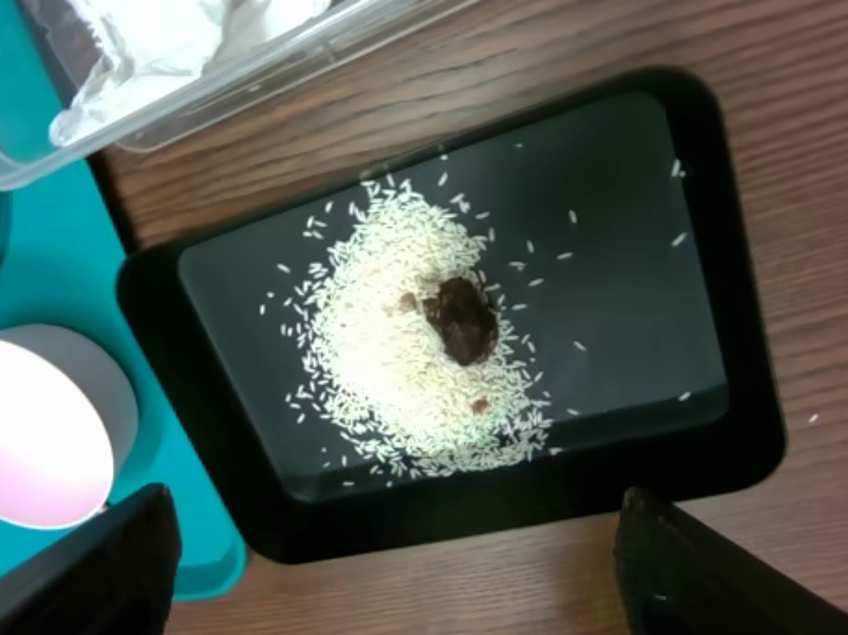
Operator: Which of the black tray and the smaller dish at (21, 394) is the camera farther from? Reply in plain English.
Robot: I think the smaller dish.
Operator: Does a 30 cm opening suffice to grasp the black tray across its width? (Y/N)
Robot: Y
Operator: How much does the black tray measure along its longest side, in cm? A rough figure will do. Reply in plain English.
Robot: Maybe 27 cm.
